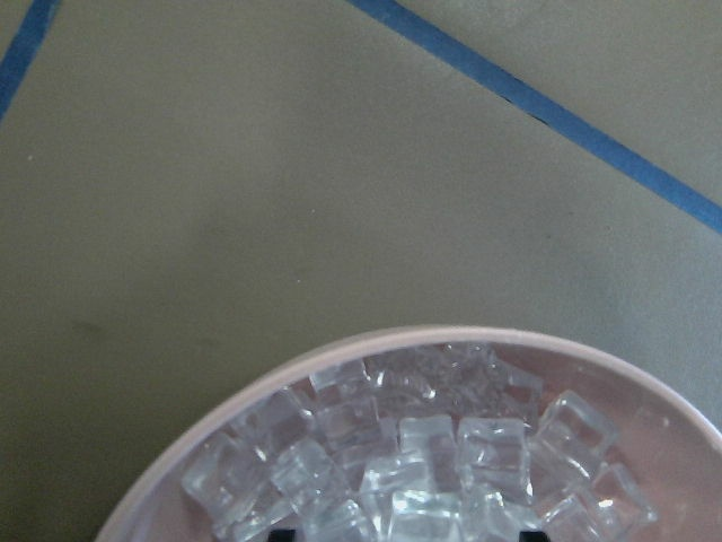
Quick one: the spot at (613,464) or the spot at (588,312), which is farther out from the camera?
spot at (588,312)
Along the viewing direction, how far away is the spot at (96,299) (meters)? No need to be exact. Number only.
0.21
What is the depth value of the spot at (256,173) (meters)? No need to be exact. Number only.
0.21
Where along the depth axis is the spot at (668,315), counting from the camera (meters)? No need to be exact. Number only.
0.24
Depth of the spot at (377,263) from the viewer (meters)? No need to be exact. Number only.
0.22
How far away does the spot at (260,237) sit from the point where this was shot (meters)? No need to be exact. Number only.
0.22
